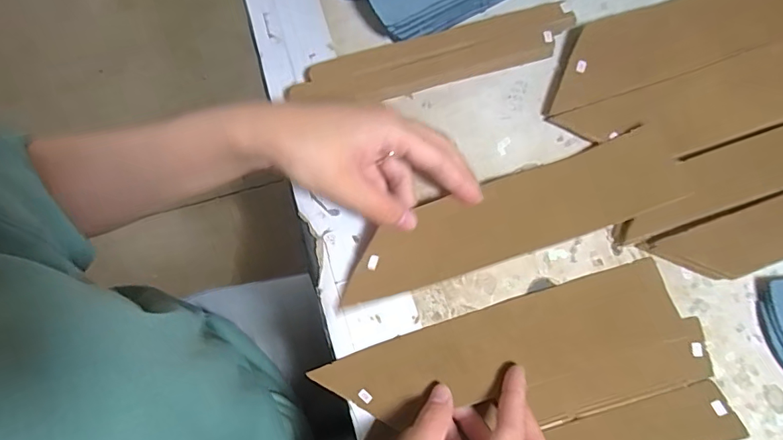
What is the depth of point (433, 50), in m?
0.349
